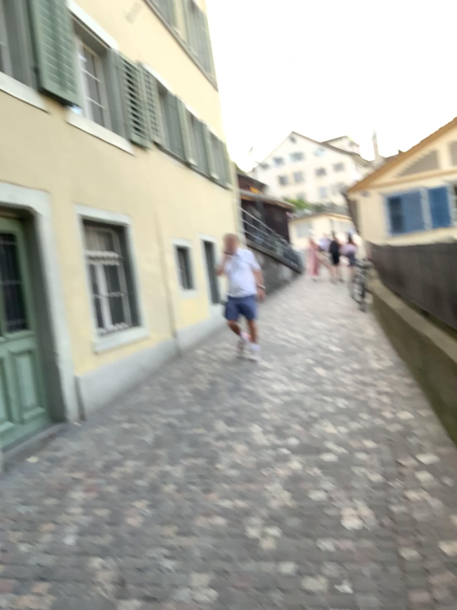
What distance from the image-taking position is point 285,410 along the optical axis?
4.77 meters

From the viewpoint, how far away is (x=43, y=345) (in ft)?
16.1

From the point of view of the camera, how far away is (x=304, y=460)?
361 cm

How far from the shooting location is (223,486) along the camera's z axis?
11.0 feet

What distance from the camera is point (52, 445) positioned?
445 centimetres

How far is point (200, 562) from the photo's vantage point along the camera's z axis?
252 centimetres

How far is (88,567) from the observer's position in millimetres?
2604

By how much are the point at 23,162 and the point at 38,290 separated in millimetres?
1243

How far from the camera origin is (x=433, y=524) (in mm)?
2600

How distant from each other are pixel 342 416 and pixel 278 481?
4.02ft

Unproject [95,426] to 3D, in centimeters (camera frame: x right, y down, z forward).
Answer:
(-128, 118, 489)

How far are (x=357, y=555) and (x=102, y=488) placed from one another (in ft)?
6.05

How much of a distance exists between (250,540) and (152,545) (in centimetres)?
52

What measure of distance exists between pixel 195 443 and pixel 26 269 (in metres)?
2.26

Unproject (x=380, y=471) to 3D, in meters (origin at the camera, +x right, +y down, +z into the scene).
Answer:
(0.96, 1.07, 3.25)

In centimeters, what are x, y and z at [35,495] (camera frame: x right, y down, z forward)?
(-132, 131, 350)

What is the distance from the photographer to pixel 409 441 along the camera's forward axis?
3.64m
